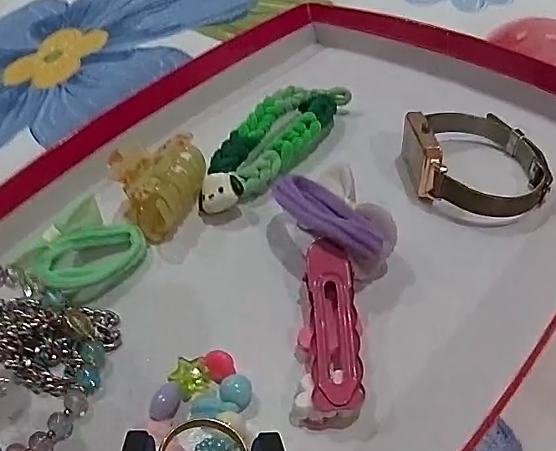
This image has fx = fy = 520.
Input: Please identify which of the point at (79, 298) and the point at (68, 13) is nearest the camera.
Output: point at (79, 298)
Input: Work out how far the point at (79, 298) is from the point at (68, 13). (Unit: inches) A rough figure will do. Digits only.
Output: 12
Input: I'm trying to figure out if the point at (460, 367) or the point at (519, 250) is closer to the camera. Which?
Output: point at (460, 367)
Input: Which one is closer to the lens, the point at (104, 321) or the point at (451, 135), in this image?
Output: point at (104, 321)
